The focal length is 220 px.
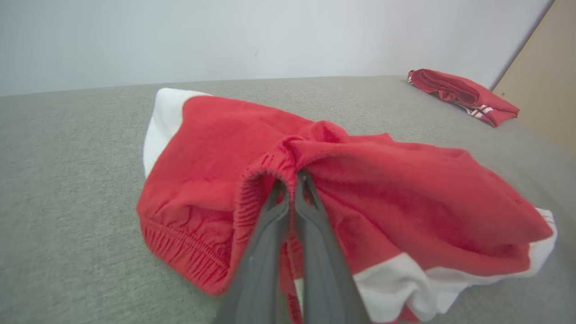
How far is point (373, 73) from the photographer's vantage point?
0.664 meters

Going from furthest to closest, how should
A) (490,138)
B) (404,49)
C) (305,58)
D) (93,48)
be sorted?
(404,49) → (305,58) → (93,48) → (490,138)

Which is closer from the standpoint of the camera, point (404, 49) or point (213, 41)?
point (213, 41)

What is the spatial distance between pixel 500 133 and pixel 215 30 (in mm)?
524

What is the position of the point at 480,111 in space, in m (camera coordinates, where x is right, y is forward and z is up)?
(0.321, 0.359, 0.084)

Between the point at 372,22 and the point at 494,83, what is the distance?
0.955 metres

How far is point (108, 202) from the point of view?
0.466 ft

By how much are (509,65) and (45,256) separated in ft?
5.227

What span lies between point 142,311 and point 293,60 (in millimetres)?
532

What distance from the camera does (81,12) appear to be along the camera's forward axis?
31.6cm

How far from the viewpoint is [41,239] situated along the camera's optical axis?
0.392ft

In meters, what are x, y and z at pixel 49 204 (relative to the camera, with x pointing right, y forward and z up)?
(-0.153, 0.134, -0.028)

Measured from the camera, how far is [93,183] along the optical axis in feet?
0.495

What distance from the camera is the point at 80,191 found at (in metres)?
0.144

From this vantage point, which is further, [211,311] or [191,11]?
[191,11]

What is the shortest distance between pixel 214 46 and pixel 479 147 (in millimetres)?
474

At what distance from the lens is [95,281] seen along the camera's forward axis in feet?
0.365

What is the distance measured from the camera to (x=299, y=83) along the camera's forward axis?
0.356 metres

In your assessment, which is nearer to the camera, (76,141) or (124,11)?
(76,141)

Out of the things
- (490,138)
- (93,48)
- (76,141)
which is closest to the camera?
(76,141)

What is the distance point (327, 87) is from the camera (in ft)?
1.157

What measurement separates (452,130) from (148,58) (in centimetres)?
51.7

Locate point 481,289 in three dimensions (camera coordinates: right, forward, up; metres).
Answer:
(0.134, 0.148, -0.088)
